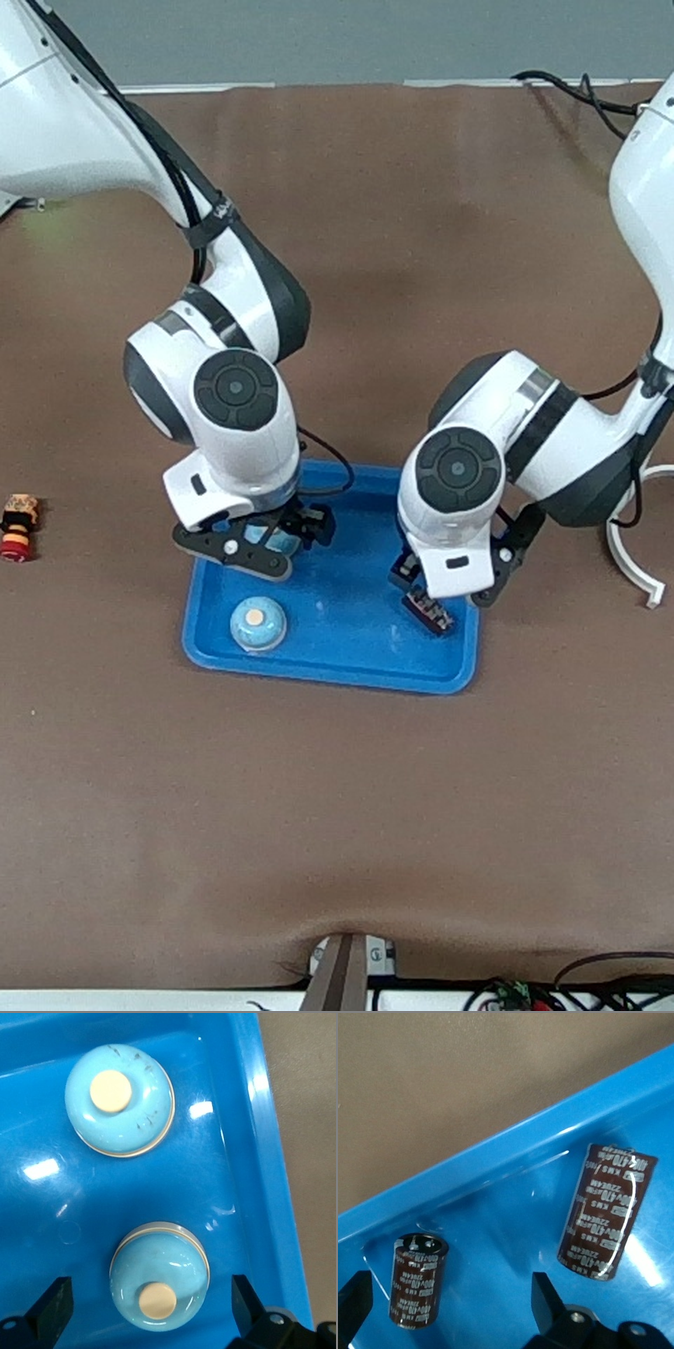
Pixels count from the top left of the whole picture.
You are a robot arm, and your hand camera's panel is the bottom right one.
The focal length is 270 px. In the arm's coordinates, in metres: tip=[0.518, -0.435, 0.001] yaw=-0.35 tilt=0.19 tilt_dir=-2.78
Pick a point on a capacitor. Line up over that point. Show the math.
Capacitor: pixel (418, 1280)
Spot straight below the gripper: (453, 1281)
Error right in the picture: about -0.013 m
Error up in the picture: about 0.015 m
Picture right, in the arm's axes = (cos(yaw), sin(yaw)) = (cos(-0.35), sin(-0.35)) = (0.939, -0.343)
Picture up, in the arm's axes = (-sin(yaw), cos(yaw)) = (0.343, 0.939)
Move = error right * picture right + error up * picture up = -0.013 * (0.939, -0.343) + 0.015 * (0.343, 0.939) = (-0.007, 0.019) m
Target = tip + move = (0.518, -0.435) + (-0.007, 0.019) = (0.511, -0.416) m
Length of the move = sqrt((-0.007)^2 + 0.019^2) = 0.02025 m
Lined up before the move (within 0.02 m)? 0.02025 >= 0.02, so no
